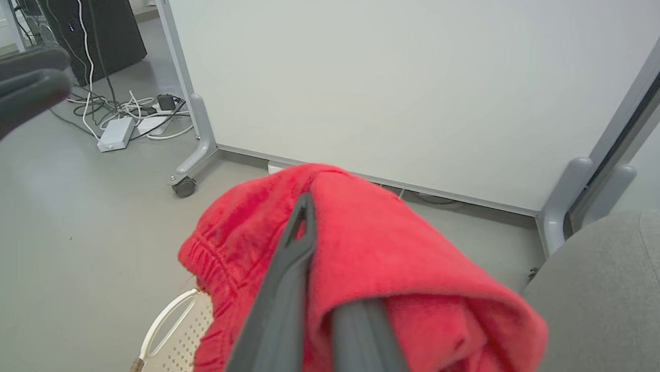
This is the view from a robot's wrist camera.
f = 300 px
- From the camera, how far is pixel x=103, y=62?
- About 159.6 cm.
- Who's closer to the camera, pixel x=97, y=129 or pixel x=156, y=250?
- Pixel x=156, y=250.
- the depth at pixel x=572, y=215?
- About 68.6 cm.
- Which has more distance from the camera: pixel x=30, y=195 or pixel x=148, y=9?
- Pixel x=148, y=9.
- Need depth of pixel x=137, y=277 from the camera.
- About 66.3 cm.
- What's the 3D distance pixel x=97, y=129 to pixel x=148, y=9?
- About 180.4 cm.
